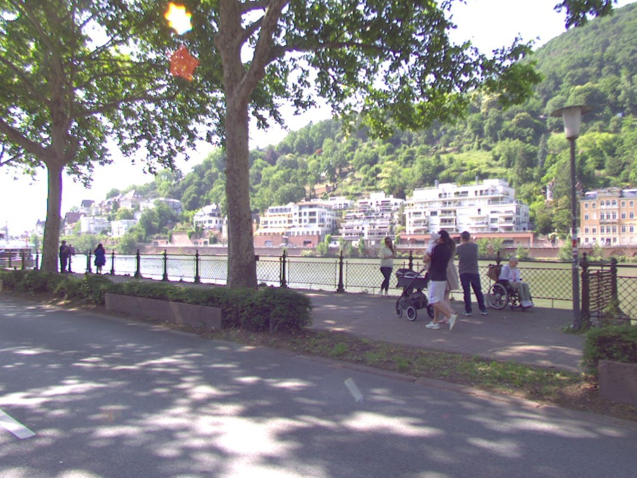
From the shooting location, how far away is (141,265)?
852 inches

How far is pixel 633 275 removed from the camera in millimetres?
8132

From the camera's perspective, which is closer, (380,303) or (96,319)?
(96,319)

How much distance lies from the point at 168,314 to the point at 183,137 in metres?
16.7

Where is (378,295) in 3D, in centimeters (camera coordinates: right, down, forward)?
(178, 164, 1456)

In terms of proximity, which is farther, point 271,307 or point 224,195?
point 224,195

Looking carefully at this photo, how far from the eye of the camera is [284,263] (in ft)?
55.7

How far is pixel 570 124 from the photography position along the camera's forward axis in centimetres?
824

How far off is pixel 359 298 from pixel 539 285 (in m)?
4.52

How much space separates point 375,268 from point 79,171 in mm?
30355

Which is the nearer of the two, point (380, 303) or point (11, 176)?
point (380, 303)

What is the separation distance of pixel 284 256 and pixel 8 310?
8279 mm

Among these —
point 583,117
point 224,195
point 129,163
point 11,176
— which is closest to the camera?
point 583,117

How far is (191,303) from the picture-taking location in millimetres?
9278

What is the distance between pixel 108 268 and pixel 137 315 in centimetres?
1601

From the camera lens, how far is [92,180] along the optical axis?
3525 cm

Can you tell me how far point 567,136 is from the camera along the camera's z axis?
8.28 meters

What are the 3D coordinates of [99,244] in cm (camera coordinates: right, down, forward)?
(-1151, 31, 2531)

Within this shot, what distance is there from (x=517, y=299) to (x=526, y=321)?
154 centimetres

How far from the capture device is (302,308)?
7942 millimetres

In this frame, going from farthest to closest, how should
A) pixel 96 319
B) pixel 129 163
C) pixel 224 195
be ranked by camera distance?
pixel 129 163 > pixel 224 195 > pixel 96 319

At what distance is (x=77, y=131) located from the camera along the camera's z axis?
25447mm

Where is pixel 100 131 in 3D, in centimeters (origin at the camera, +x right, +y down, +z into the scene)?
(-1388, -661, 3065)
